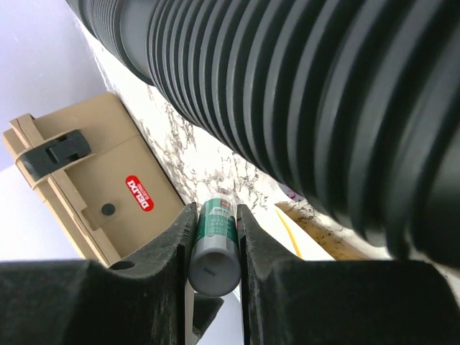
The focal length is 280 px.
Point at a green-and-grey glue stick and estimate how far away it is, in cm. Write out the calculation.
Location: (214, 269)
Opposite edges: (193, 247), (237, 247)
Size in pixels = 237 - 193 = 44 px
Physical size ≈ 1.7 cm
Depth = focal length × physical size / size in pixels = 280 × 1.7 / 44 = 10.8 cm
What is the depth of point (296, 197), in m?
0.173
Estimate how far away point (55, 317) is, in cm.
3.7
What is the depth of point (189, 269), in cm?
10.8
